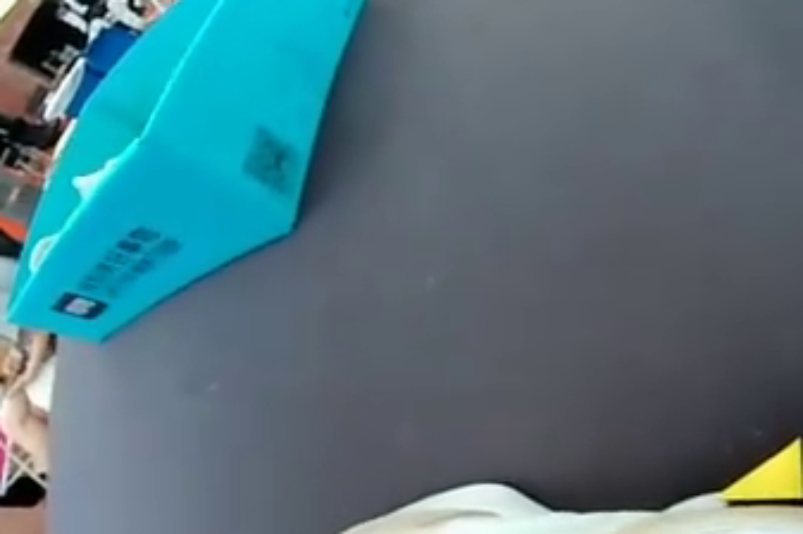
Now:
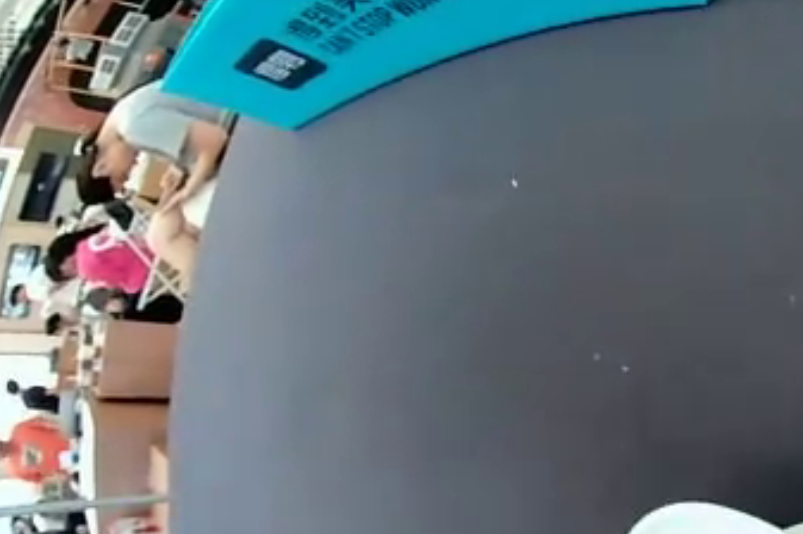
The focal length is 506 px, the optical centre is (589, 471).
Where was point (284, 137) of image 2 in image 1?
[93, 349]
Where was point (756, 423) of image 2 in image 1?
[322, 501]
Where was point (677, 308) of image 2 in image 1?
[281, 448]
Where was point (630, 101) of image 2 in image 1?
[254, 320]
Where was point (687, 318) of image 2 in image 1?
[286, 453]
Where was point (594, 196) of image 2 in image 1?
[243, 390]
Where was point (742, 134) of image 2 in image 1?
[300, 330]
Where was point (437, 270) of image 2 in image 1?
[185, 450]
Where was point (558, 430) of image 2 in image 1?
[249, 532]
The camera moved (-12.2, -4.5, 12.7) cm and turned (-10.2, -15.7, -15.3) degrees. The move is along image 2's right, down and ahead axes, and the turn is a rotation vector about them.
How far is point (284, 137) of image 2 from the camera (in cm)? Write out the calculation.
Match in image 1: (93, 349)
Lens distortion: too large to triangulate
Estimated depth ≈ 31.2 cm
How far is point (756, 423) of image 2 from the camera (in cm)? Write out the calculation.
Match in image 1: (322, 501)
Lens distortion: too large to triangulate
Estimated depth ≈ 15.3 cm
